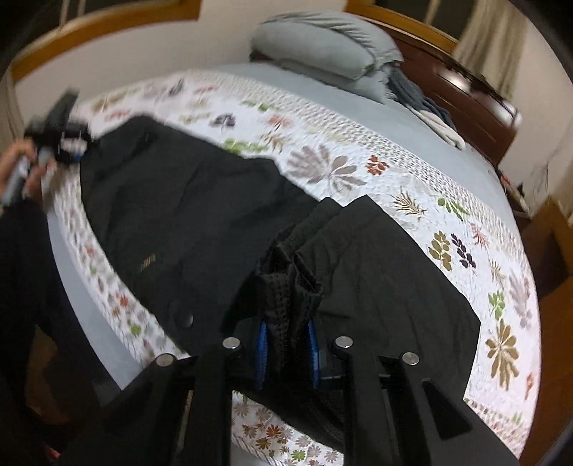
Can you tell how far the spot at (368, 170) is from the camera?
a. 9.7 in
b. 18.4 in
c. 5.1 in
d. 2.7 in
b
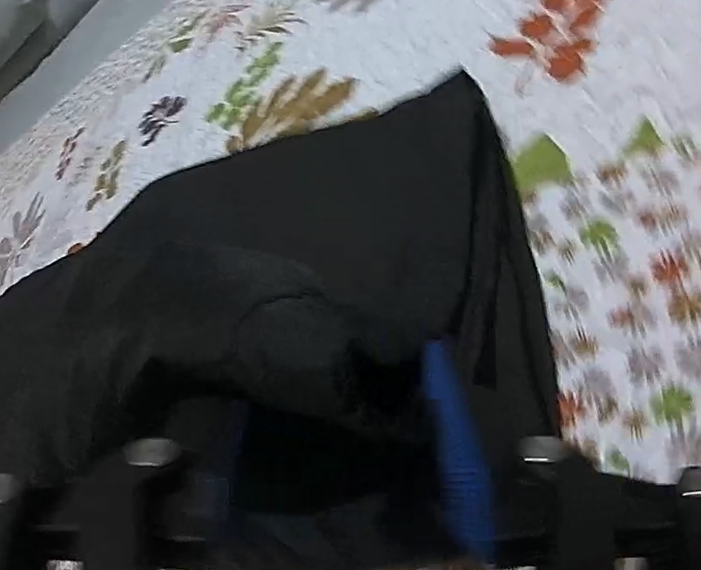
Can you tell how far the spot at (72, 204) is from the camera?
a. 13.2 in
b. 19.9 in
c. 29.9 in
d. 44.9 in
b
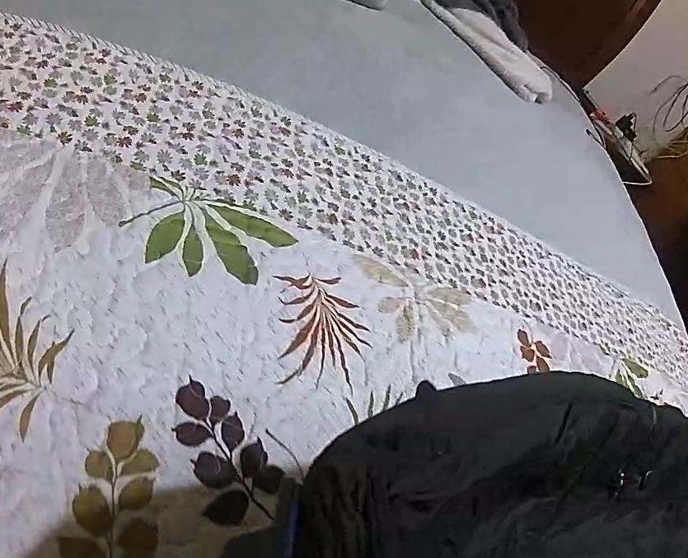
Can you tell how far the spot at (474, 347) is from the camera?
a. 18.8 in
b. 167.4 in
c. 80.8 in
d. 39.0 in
a
